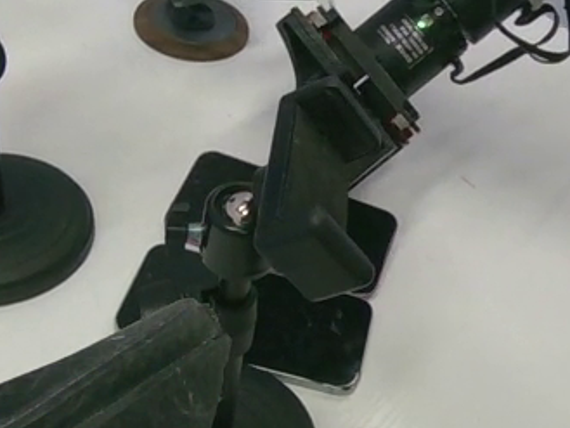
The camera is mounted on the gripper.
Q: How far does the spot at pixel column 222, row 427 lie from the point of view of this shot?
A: approx. 383 millimetres
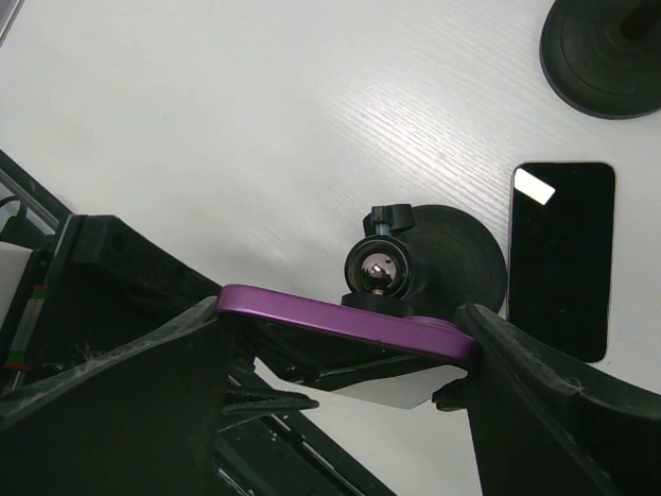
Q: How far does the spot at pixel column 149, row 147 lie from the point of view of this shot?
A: approx. 441 millimetres
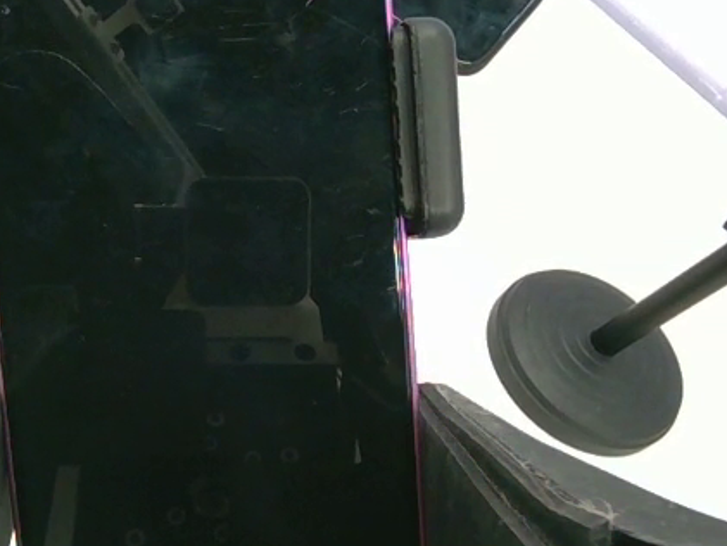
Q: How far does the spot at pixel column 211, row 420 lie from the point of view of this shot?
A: approx. 114 millimetres
